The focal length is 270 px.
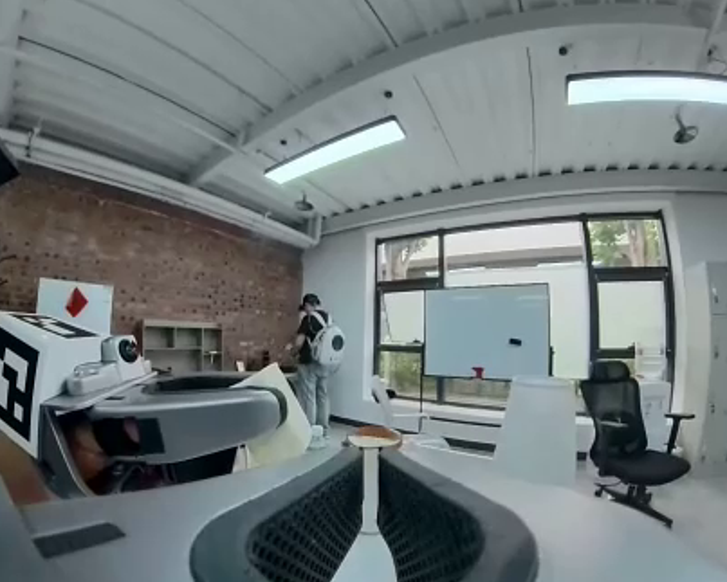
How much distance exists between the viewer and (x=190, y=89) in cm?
157.0

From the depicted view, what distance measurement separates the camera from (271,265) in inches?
146.12

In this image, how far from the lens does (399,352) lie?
361.8 cm

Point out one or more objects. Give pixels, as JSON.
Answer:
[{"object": "office chair", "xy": [634, 438]}]

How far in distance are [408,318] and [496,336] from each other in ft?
4.564

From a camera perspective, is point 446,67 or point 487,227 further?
point 487,227

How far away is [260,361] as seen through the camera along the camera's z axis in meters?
3.406

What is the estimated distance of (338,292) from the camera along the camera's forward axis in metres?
3.886

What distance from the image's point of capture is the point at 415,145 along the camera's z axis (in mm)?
2345

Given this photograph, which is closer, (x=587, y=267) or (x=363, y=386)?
(x=587, y=267)

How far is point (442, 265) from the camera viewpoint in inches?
133.80

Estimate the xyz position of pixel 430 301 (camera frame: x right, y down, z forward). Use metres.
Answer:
(0.687, 0.107, 2.749)

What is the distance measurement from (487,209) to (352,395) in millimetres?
2921

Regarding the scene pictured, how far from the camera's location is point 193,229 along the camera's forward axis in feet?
9.020

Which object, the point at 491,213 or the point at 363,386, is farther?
the point at 363,386

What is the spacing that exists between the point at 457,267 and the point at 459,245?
28.7cm

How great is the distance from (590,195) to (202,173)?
13.093 ft

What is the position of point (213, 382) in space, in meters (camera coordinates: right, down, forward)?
(-0.107, 0.064, 0.173)
